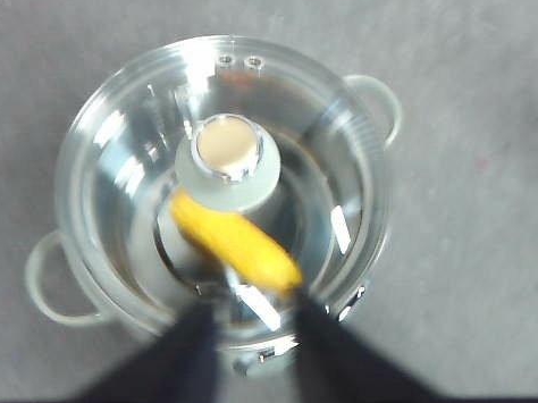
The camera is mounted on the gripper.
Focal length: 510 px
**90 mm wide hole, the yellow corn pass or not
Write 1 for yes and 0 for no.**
1

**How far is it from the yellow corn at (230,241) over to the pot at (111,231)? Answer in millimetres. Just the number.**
92

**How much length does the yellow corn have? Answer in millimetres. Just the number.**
124

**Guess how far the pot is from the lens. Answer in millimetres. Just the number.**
394

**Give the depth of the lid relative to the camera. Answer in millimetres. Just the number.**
406

